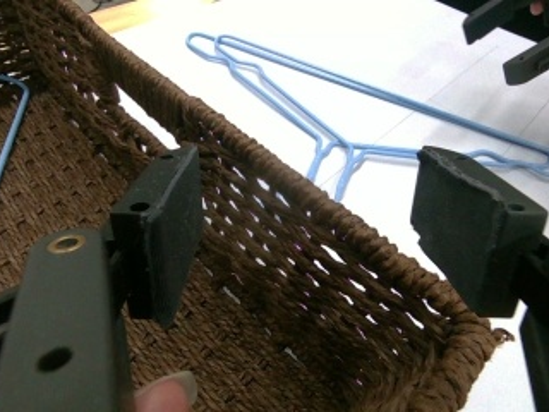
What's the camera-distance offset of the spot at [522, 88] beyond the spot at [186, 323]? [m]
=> ~0.207 metres
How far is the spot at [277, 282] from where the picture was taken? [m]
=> ~0.179 metres
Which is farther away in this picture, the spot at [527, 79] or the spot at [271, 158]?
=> the spot at [527, 79]
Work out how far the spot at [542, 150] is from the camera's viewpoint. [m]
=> ~0.348 metres
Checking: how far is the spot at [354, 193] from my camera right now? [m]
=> ~0.297 metres
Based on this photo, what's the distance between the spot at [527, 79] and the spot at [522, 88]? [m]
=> ~0.183 metres
